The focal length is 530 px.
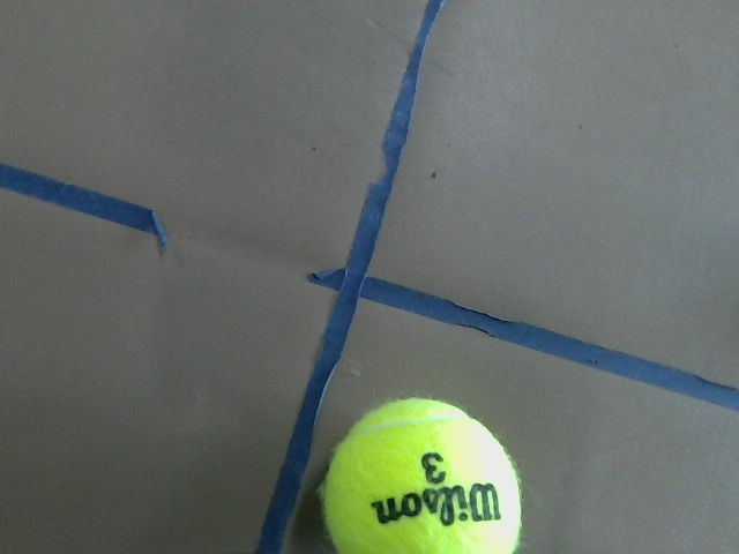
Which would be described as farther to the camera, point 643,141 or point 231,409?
point 643,141

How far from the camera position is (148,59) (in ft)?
0.784

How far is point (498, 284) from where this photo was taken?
0.786ft

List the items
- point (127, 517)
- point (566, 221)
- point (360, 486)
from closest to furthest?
point (360, 486)
point (127, 517)
point (566, 221)

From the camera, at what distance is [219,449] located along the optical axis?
0.730 ft

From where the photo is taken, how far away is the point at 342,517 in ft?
0.568

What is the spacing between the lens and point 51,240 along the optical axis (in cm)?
22.7

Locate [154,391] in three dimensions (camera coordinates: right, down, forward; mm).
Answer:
(-91, 49, 223)

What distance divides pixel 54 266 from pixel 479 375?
18.8 centimetres

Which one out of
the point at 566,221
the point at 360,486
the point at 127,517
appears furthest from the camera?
the point at 566,221

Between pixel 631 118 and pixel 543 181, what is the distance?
5.5cm

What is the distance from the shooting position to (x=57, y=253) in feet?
0.742

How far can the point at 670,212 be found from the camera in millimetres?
250

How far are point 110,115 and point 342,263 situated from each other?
12.1 centimetres

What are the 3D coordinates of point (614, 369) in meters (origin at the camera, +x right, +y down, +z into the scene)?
(0.109, 0.042, 0.239)

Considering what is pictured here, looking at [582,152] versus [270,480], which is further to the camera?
[582,152]

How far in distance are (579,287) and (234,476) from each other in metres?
0.171

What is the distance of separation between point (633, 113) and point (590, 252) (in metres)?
0.071

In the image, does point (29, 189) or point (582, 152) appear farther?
point (582, 152)

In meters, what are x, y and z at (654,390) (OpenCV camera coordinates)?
(0.127, 0.052, 0.240)

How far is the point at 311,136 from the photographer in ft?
0.789

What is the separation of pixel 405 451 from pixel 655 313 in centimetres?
14.4

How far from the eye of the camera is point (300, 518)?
8.73 inches
